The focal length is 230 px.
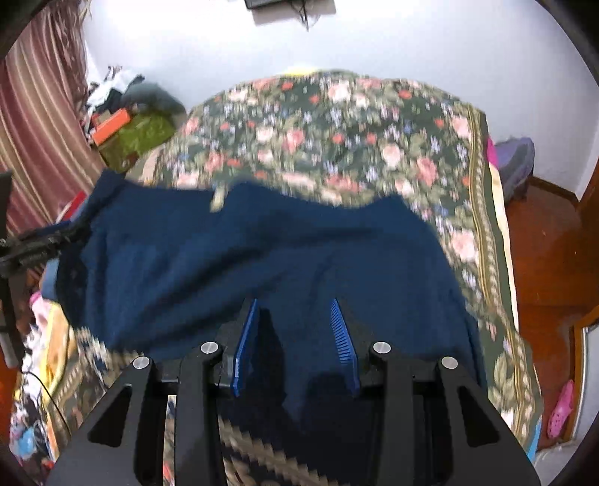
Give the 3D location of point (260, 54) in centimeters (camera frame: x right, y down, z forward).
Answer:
(-16.7, -103.9, 91.3)

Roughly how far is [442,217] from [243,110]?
1.529 ft

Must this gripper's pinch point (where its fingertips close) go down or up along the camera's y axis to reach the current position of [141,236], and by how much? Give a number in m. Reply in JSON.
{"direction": "up", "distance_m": 0.047}

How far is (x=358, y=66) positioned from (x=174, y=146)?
0.994m

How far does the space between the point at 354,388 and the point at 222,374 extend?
43 millimetres

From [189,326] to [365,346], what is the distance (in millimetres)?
111

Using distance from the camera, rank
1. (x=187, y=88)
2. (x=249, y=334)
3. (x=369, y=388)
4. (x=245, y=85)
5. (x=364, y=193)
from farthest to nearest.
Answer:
(x=187, y=88) > (x=245, y=85) > (x=364, y=193) > (x=249, y=334) > (x=369, y=388)

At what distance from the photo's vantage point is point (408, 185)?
0.349 metres

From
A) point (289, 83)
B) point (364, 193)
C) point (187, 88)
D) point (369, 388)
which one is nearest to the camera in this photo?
point (369, 388)

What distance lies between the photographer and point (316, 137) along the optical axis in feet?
1.311

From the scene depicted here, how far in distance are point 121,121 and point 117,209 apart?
1333 millimetres

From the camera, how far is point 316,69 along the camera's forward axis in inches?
36.88

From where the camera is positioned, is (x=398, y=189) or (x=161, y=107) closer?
(x=398, y=189)

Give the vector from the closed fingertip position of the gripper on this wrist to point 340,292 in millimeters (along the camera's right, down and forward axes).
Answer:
(29, -8, 10)

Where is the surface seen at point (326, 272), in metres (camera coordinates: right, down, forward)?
(0.023, 0.016, 0.149)

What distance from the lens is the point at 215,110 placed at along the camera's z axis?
46.3 centimetres

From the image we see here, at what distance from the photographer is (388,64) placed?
793 mm

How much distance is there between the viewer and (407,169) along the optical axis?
359 mm

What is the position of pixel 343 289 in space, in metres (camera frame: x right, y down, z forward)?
(0.032, 0.027, 0.140)

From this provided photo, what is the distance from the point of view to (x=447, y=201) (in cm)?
32.1

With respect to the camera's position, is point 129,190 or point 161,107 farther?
point 161,107

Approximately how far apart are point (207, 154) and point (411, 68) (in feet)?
3.530

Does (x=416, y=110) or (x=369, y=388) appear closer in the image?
(x=369, y=388)

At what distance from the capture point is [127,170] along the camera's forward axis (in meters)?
1.256

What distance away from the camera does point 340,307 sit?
10.2 centimetres

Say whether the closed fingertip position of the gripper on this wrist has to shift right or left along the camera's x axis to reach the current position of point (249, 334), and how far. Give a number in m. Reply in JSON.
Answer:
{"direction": "left", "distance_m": 0.018}

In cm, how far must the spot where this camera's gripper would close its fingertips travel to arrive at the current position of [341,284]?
3.6
